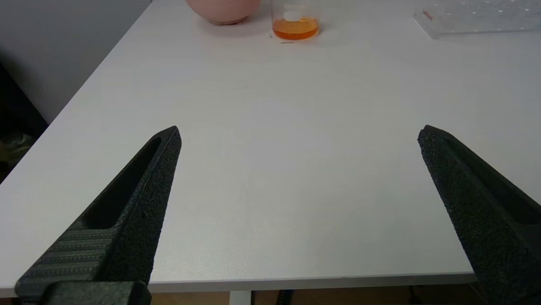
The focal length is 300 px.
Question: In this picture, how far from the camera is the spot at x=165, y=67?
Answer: 418 mm

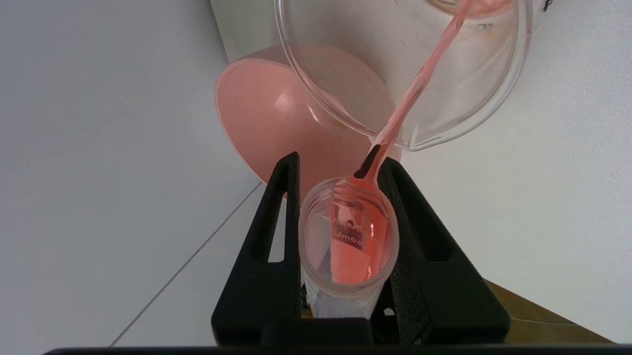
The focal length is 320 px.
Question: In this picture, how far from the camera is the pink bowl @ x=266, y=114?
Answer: 279 mm

